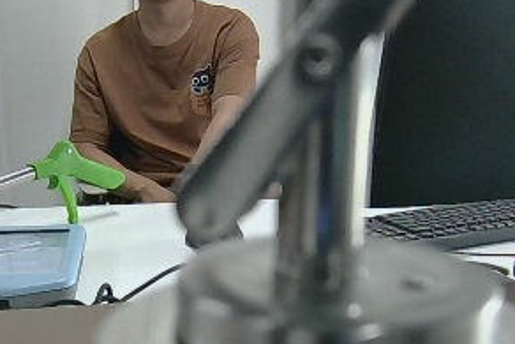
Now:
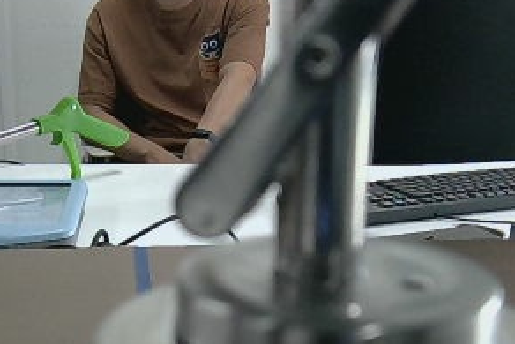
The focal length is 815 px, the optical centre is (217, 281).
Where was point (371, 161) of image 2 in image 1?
[374, 204]
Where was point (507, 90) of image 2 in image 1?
[507, 129]
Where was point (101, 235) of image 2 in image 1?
[105, 289]
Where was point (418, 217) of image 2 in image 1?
hidden
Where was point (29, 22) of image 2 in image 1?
[19, 60]
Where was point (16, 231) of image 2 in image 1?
[16, 282]
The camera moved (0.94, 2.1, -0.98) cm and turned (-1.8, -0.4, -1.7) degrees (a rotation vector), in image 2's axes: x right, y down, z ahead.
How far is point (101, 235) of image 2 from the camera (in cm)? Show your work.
Match in image 1: (105, 289)
Lens distortion: small
With the camera's turn undone = (105, 289) rotated by (1.8, 0.4, 1.7) degrees = (111, 260)
Parallax in y = 260 - 235 = 25 px
Pixels from centre = 260 - 281 = -21 px
Depth = (focal length * move down - pixels from centre * move ahead) / parallax = (815 * 2.1 - (-21) * (-0.98)) / 25 = (1711.5 - 20.58) / 25 = 1690.92 / 25 = 67.6 cm
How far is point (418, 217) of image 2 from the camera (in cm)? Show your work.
Match in image 1: hidden, so can't triangulate
Depth by eye: about 105.6 cm
